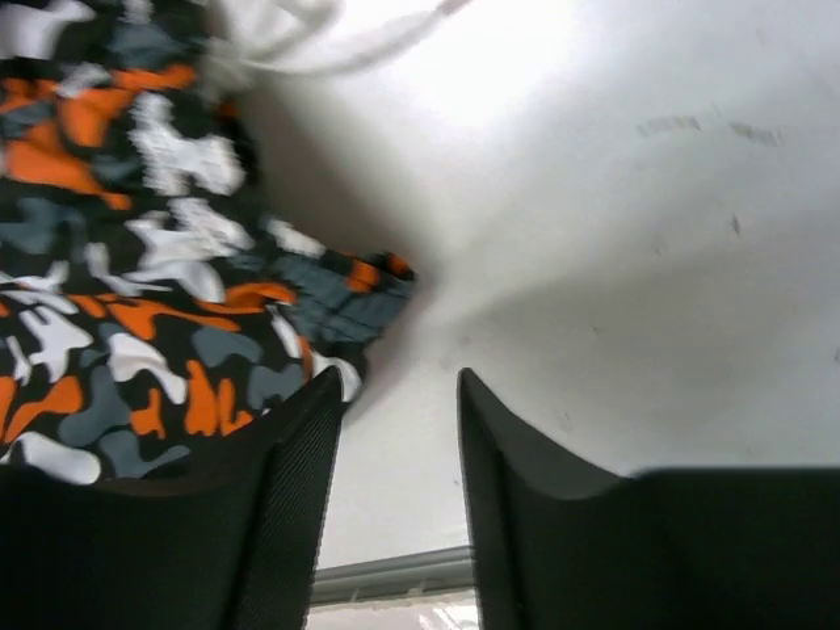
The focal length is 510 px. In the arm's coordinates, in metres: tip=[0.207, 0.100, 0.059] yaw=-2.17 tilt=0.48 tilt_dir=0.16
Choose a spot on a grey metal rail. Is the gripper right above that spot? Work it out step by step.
Grey metal rail: at (436, 571)
Spot straight below the gripper: (458, 293)
Gap right in the picture ≈ -0.005 m
Gap up in the picture ≈ -0.178 m
Picture right, in the arm's axes = (cos(yaw), sin(yaw)) = (cos(-2.17), sin(-2.17)) = (-0.564, -0.826)
Picture up, in the arm's axes = (-sin(yaw), cos(yaw)) = (0.826, -0.564)
Move = gap right × picture right + gap up × picture up = -0.005 × (-0.564, -0.826) + (-0.178) × (0.826, -0.564) = (-0.144, 0.105) m
Target = tip + move = (0.207, 0.100) + (-0.144, 0.105) = (0.063, 0.205) m
Distance to move = √((-0.144)² + 0.105²) = 0.178 m
Lined up (within 0.02 m)? 0.178 ≥ 0.02, so no
